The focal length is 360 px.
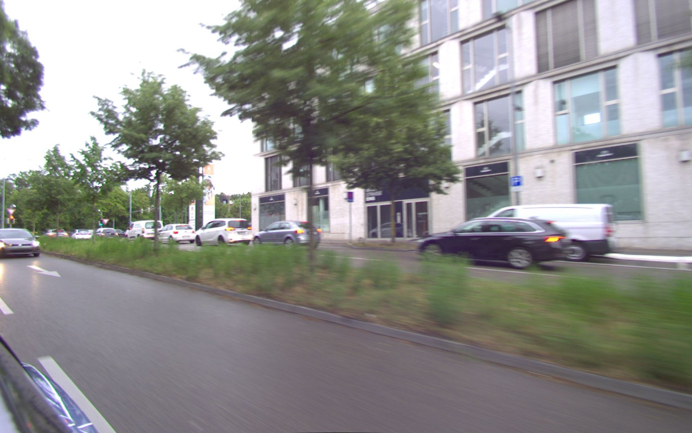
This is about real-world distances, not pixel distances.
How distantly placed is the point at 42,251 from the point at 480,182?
28.3 meters

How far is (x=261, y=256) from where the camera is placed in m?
8.68

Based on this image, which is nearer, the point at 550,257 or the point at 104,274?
the point at 550,257

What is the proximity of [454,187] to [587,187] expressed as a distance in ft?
22.4

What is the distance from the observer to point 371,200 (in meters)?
26.3

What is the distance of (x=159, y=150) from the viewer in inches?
528

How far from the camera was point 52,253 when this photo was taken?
1941 cm

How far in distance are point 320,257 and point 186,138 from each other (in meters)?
7.97

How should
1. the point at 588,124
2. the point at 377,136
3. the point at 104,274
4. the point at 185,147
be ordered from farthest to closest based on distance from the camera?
1. the point at 588,124
2. the point at 185,147
3. the point at 104,274
4. the point at 377,136

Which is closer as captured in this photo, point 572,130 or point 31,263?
point 31,263

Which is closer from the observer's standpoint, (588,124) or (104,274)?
(104,274)

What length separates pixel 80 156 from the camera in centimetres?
1884

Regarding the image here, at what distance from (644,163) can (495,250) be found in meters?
11.2

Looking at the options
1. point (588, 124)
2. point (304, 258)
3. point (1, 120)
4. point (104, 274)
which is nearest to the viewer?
point (304, 258)

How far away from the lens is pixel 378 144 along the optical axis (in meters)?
7.63

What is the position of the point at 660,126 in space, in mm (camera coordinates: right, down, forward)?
(14162, -3836, 15927)

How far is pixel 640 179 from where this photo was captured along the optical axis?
1634 centimetres

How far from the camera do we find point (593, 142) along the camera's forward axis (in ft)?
57.2

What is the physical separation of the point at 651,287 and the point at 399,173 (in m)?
12.7

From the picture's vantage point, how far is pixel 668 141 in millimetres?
15654

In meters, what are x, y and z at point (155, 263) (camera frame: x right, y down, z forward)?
(-5.82, 1.47, 11.30)

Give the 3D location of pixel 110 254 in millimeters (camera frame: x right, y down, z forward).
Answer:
(-9225, 1527, 14414)

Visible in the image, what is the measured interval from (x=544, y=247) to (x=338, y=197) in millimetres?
19782
